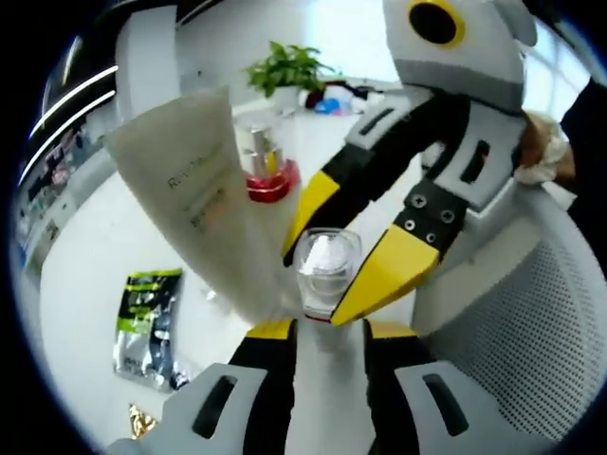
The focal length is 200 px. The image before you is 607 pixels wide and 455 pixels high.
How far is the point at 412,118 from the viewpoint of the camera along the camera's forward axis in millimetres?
84

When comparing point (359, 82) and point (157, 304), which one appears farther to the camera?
point (359, 82)

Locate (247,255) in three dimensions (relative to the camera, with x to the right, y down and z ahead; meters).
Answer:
(-0.040, 0.012, 0.100)

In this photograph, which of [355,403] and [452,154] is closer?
[452,154]

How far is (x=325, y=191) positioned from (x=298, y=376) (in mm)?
152

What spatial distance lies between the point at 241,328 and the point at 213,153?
6.48 inches

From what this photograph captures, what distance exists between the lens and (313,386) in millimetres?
135

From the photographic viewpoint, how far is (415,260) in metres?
0.061

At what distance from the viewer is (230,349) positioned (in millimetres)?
153

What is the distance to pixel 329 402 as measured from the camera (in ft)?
0.406

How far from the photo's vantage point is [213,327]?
0.166 m

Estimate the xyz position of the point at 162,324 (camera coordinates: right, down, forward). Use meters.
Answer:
(-0.179, 0.102, 0.154)

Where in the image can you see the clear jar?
[326,270]

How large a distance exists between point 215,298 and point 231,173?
16.4 centimetres

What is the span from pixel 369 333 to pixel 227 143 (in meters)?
0.108

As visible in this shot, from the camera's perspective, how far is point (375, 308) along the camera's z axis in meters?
0.071

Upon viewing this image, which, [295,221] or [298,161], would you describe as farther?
[298,161]

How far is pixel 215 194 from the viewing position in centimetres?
7.3
